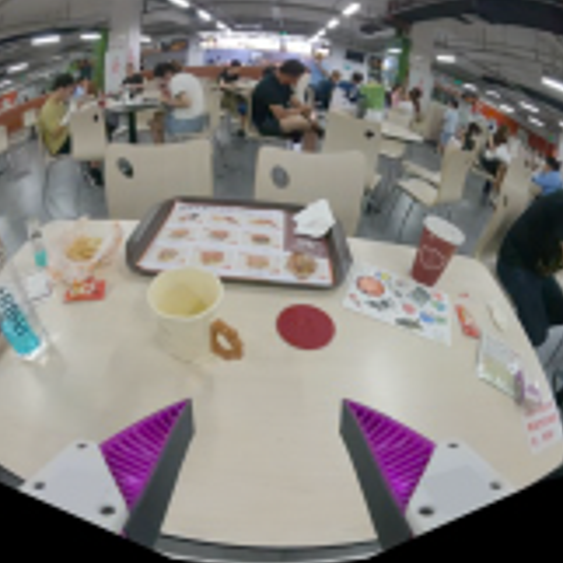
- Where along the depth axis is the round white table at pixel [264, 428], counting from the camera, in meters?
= 0.334
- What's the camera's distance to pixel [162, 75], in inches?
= 82.5
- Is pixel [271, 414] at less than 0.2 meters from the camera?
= no
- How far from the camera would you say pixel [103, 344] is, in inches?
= 15.2
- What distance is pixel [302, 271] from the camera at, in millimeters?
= 560
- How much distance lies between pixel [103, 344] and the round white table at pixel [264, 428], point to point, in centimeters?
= 26.1
